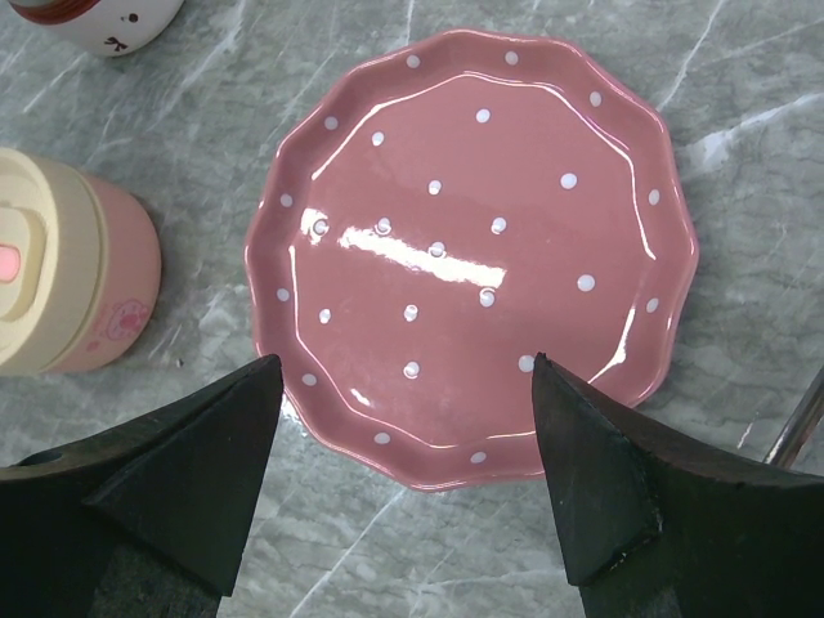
Pick right or left: where is the pink dotted plate at (x=473, y=211) relative to the round cream lid in the photo?
A. right
B. left
A. right

At a 10 cm opening, is the pink dotted plate at (x=473, y=211) too wide for the gripper fingers?
A. No
B. Yes
B. Yes

